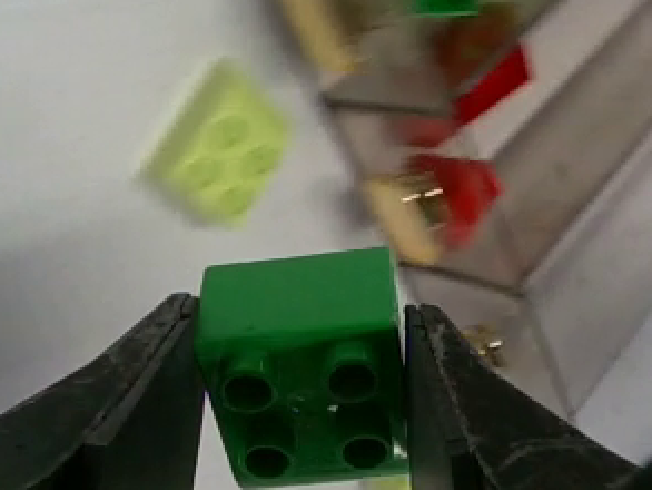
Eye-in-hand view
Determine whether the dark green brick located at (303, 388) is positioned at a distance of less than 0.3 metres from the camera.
Yes.
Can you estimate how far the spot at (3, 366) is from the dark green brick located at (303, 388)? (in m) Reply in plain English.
0.168 metres or so.
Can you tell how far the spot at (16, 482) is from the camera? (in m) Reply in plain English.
I'd estimate 0.072 metres.
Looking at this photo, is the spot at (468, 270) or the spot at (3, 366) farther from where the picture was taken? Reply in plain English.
I'd go with the spot at (468, 270).
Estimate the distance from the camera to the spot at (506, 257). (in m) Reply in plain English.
Maybe 0.305 metres.
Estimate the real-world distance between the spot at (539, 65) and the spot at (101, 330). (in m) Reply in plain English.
Looks like 0.238 metres.
